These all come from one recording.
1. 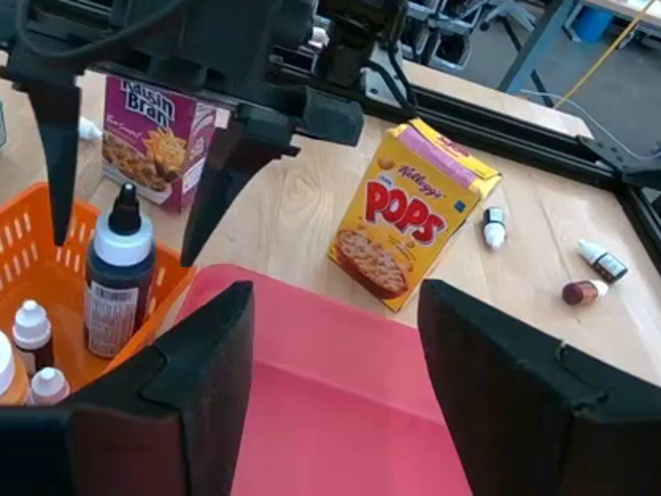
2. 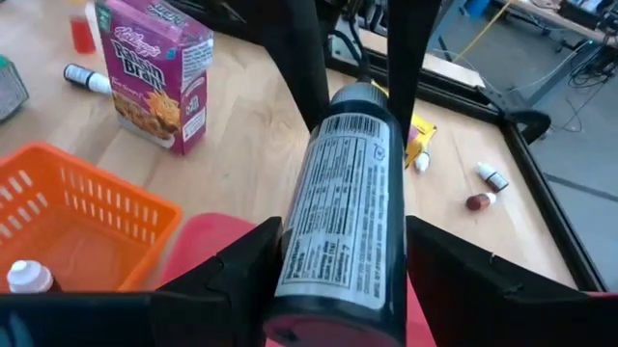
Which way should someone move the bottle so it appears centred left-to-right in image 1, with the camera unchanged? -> Right.
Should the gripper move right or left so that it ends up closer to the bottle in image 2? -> Right.
